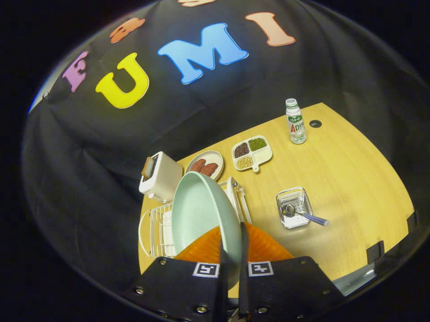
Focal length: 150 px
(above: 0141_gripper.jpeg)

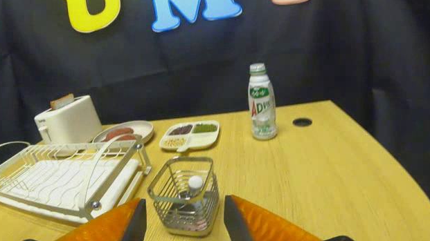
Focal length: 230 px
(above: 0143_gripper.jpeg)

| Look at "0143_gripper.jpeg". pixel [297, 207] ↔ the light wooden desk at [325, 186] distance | 72 mm |
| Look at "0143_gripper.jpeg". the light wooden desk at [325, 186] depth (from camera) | 335 mm |
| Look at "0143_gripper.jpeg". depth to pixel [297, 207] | 303 mm |
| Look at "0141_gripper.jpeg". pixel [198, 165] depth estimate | 669 mm |
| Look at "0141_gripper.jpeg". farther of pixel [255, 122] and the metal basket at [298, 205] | pixel [255, 122] |
